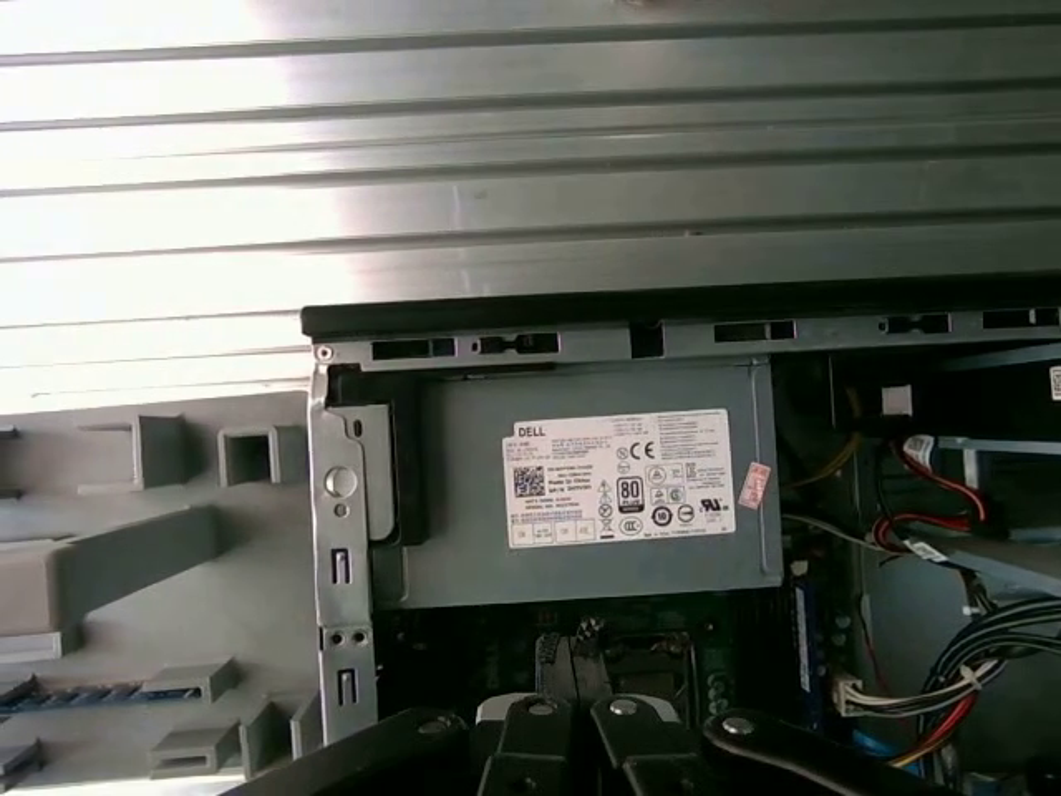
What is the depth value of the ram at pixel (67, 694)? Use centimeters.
The ram at pixel (67, 694) sits about 35.9 cm away.
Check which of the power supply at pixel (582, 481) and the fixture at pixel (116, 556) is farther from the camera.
It's the fixture.
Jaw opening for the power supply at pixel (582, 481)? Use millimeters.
The power supply at pixel (582, 481): about 79 mm.
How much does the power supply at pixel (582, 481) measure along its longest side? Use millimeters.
Looks like 137 mm.
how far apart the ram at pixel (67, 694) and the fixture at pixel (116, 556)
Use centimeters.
About 15.3 cm.
